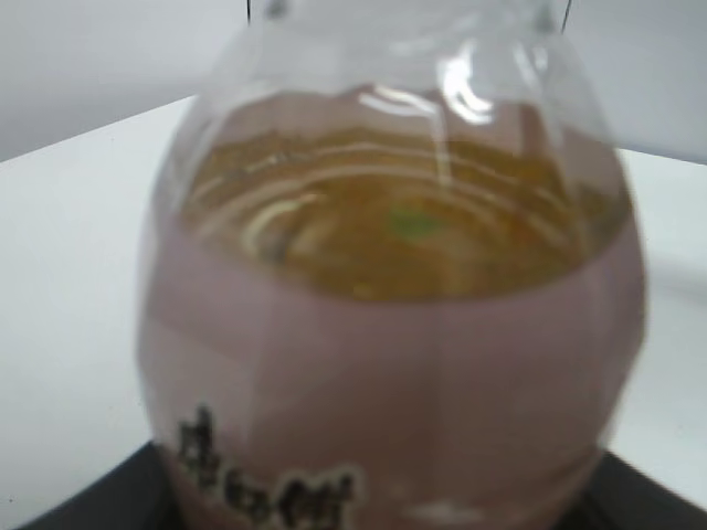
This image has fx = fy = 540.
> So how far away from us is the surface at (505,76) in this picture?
43.3 centimeters
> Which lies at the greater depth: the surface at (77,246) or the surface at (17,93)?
The surface at (17,93)
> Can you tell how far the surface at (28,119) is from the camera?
42.7 centimeters
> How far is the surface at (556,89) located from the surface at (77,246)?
36.1 centimeters
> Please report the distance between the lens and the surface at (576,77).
43.5 centimeters
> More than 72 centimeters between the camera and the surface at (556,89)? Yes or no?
No
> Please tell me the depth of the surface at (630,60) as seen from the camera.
41.5 centimeters
